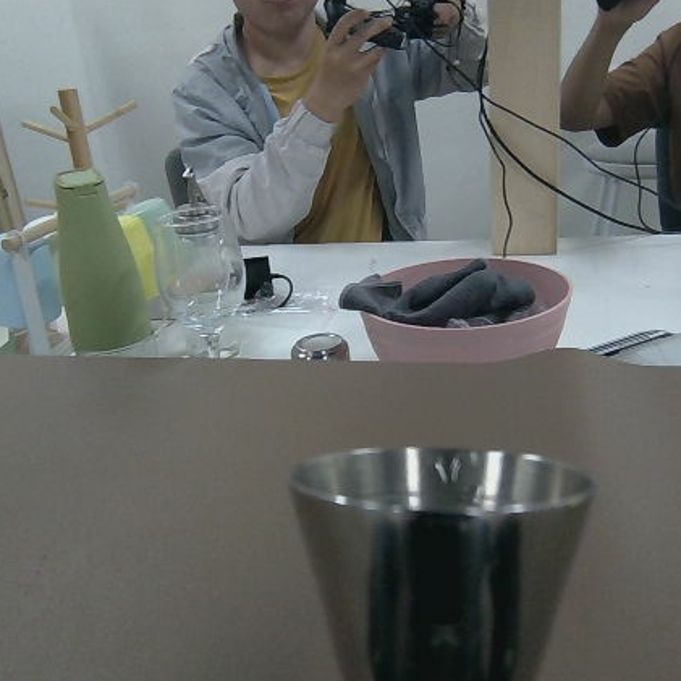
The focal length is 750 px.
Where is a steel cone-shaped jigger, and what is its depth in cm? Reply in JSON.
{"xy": [440, 550], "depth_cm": 14.3}
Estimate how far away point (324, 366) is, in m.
0.566
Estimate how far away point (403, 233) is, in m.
1.266
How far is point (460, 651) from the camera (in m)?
0.146
